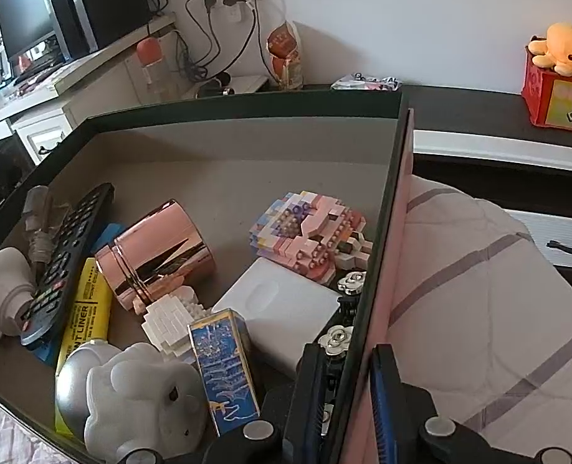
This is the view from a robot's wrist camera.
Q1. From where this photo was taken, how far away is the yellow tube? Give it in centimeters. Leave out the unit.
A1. 18.5

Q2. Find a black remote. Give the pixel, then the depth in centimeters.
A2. (x=65, y=264), 20.4 cm

